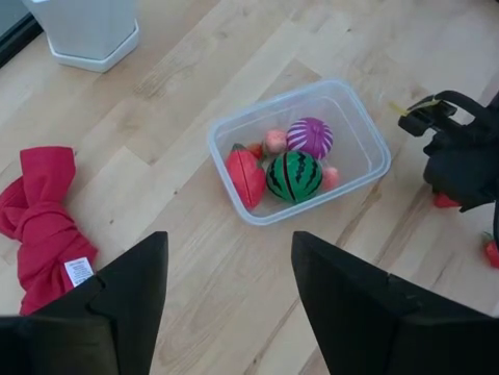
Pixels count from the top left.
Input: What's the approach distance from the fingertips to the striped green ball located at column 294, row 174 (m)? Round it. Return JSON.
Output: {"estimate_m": 0.25}
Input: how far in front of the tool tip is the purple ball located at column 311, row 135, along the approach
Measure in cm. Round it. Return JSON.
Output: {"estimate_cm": 30}
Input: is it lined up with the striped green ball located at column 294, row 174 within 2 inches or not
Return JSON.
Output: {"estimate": false}
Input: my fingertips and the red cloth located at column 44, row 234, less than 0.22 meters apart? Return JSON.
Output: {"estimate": false}
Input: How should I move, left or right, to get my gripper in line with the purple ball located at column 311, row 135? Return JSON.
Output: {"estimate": "right"}
